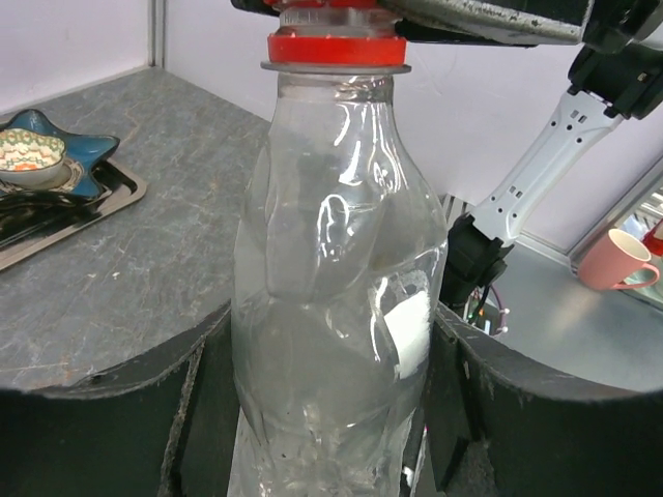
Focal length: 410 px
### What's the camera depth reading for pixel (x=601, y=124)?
43.4 centimetres

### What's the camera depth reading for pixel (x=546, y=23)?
10.1 centimetres

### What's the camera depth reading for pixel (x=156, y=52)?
90.6 centimetres

